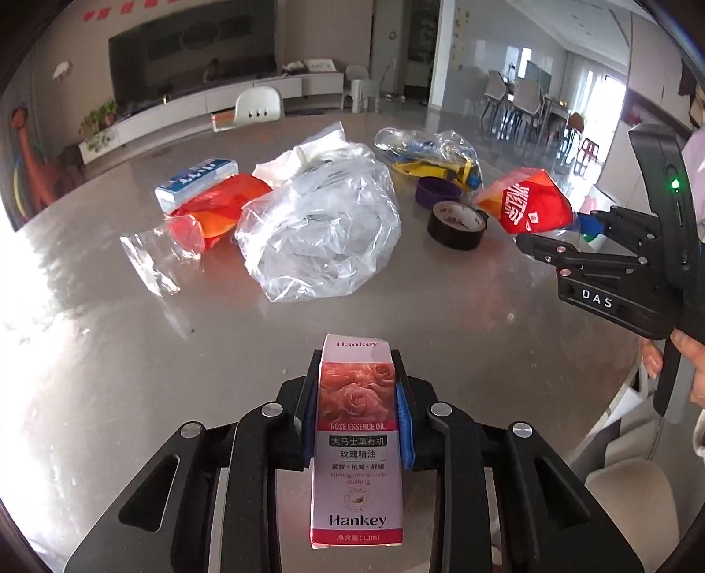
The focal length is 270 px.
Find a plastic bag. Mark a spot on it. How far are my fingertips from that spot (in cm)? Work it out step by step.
Where the fingertips would meet: pixel (353, 366), depth ≈ 13.1 cm
Plastic bag: pixel (317, 237), depth ≈ 13.4 cm
Ahead = object depth − fingertip depth = 13.4 − 13.1 = 0.3 cm
Right of the fingertips ≈ -1.8 cm
Down from the fingertips ≈ -6.4 cm
Total distance = √(ahead² + right² + down²) = √(0.3² + (-1.8)² + (-6.4)²) = 6.7 cm
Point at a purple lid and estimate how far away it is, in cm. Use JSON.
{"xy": [427, 199], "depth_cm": 24.0}
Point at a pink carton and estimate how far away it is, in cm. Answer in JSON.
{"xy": [356, 496], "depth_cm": 6.9}
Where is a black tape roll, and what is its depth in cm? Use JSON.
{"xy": [444, 223], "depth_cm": 19.9}
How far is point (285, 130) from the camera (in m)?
0.43
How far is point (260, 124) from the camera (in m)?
0.48
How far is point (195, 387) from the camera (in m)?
0.12
